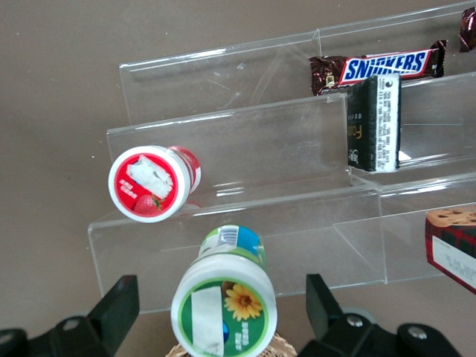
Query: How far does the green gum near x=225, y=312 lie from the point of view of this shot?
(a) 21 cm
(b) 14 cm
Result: b
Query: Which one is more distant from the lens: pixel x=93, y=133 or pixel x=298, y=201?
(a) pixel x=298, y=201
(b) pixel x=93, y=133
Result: b
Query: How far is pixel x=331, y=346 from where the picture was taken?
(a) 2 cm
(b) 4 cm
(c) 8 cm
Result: c
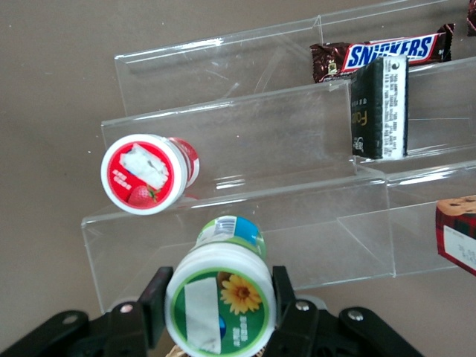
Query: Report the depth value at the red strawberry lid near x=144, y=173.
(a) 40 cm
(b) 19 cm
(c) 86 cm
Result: b
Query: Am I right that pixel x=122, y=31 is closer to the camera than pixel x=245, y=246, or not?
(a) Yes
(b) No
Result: b
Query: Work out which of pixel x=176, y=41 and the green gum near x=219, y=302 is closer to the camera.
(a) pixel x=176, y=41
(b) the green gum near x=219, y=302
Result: b
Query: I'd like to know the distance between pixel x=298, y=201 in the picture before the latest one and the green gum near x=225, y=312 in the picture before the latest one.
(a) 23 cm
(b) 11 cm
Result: b
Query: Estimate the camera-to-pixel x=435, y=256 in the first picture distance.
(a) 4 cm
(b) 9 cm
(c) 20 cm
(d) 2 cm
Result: c
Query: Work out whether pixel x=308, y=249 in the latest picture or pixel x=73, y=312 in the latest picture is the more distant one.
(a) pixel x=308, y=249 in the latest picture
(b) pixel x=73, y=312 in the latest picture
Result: a
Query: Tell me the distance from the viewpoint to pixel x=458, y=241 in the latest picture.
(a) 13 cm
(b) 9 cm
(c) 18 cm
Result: c
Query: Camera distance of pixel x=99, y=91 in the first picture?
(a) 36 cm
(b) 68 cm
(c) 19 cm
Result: a
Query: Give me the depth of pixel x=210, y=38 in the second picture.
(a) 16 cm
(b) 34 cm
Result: b
